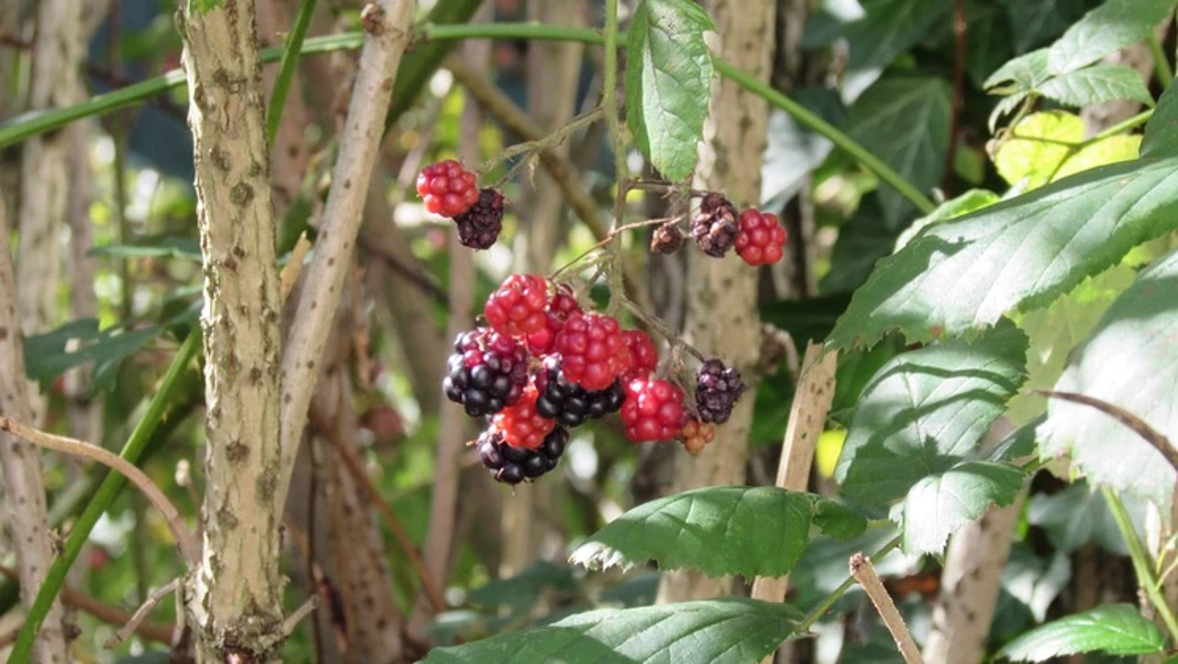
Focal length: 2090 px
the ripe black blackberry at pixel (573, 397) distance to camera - 40.5 cm
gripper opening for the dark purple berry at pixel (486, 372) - 1.6 cm
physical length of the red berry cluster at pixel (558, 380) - 5.3 cm
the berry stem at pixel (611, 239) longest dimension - 2.7 cm
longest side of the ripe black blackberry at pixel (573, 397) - 1.7 cm
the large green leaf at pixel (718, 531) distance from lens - 39.3 cm
